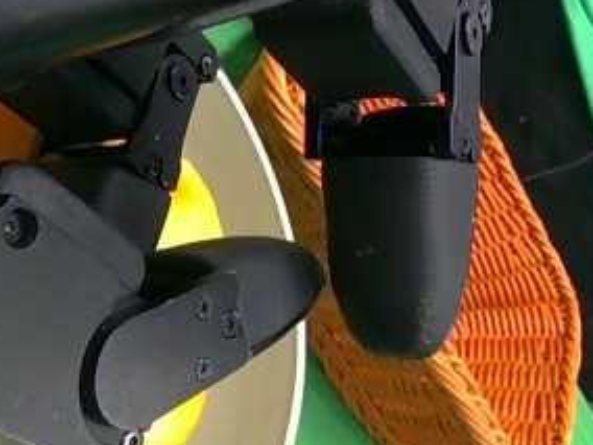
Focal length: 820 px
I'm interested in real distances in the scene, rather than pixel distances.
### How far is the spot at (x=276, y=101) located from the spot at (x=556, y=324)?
294 millimetres

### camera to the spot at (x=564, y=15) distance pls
831 millimetres

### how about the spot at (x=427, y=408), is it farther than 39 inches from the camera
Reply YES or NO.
NO

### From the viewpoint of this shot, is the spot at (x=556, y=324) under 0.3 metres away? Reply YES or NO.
NO

